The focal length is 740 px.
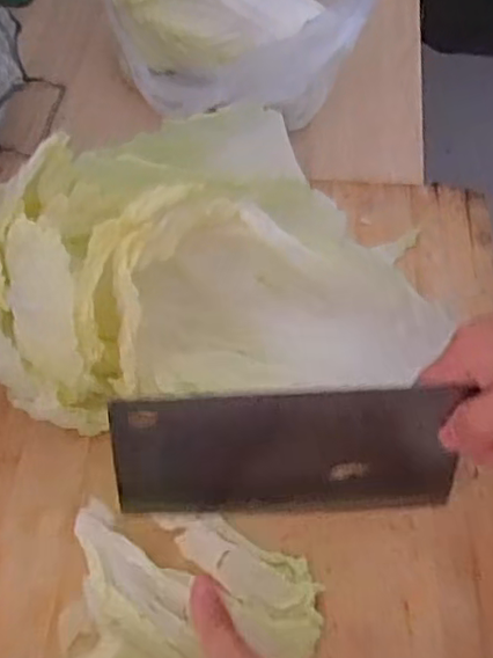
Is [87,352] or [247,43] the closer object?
[87,352]

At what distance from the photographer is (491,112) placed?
1720mm

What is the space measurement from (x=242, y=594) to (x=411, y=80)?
1.617 ft

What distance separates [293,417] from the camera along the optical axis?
0.342m

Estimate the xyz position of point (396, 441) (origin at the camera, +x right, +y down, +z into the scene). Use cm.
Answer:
(7.1, 5.3, 35.6)

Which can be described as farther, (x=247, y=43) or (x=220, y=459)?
(x=247, y=43)

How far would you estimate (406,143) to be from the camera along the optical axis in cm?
70.8

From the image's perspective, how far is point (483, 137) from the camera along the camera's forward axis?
172.1cm

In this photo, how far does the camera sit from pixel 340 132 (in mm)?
706

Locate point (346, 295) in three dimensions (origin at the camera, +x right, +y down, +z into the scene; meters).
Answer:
(0.064, -0.022, 0.472)

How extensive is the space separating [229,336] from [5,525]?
17.7 centimetres

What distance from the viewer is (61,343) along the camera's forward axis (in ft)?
1.336

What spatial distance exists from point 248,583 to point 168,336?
0.149 metres

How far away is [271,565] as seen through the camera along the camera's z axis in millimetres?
436

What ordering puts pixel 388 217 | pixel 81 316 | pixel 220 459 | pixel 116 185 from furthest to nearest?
pixel 388 217
pixel 116 185
pixel 81 316
pixel 220 459

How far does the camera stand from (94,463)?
0.467 m

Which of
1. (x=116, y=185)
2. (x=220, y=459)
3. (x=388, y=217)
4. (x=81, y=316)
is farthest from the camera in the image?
(x=388, y=217)

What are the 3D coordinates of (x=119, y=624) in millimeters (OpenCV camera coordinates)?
(-69, 159, 416)

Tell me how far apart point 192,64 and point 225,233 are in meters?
0.255

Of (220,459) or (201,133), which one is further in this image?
(201,133)

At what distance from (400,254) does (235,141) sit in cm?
15.3

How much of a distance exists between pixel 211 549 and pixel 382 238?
0.263m

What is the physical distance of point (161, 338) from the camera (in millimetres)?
459
